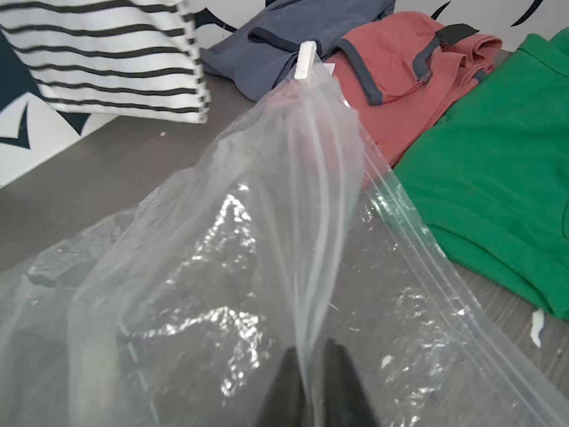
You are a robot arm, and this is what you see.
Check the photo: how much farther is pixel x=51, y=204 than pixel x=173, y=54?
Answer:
about 12.2 cm
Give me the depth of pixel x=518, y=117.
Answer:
about 30.9 cm
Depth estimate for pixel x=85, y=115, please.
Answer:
about 50.6 cm
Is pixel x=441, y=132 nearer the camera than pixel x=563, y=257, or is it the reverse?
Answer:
pixel x=563, y=257
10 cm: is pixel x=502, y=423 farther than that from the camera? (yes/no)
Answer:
yes
